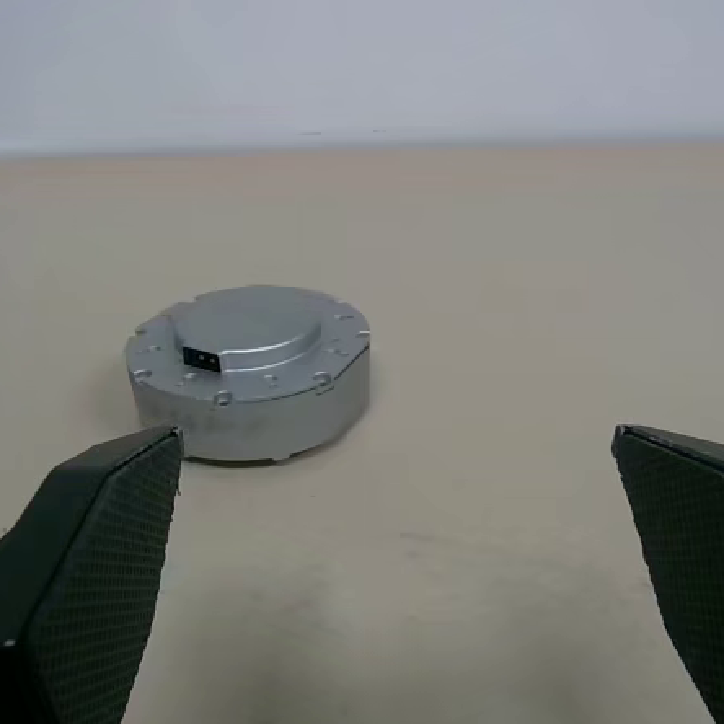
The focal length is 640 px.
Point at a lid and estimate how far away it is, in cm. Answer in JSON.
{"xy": [251, 366], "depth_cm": 21.7}
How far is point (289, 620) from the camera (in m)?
0.163
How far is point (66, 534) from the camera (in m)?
0.064
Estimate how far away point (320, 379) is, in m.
0.219
